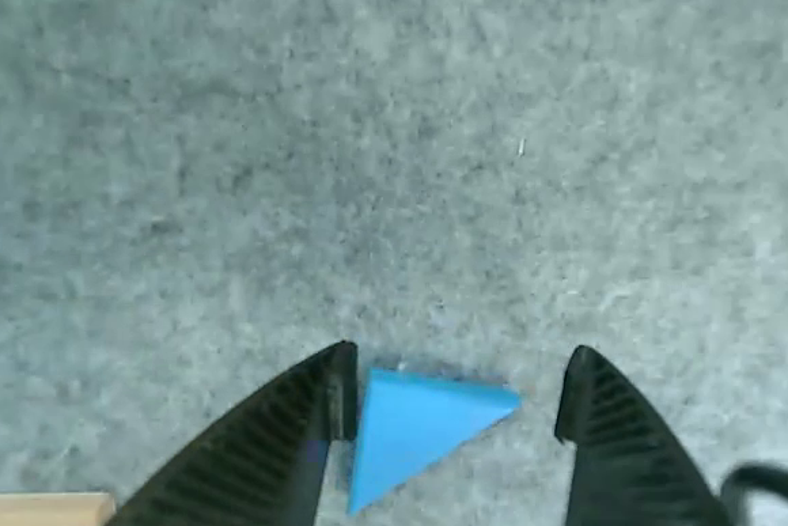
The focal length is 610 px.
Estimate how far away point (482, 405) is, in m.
0.136
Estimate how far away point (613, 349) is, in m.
0.141
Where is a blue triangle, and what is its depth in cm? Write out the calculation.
Pixel: (417, 426)
Opposite edges: (380, 368), (438, 459)
Size in pixels = √((438 - 380)² + (459 - 368)²) = 108 px
Real size ≈ 2.4 cm
Depth = focal length · real size / size in pixels = 610 · 2.4 / 108 = 13.6 cm
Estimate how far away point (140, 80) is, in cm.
13.5
